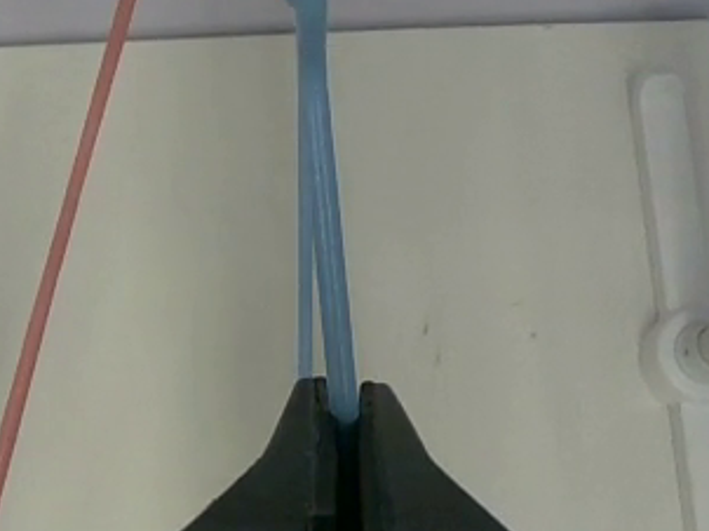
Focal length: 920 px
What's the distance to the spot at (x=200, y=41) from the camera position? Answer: 0.601 meters.
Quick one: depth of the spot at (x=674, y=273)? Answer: 0.562 meters.
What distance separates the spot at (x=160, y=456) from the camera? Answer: 0.519 meters.
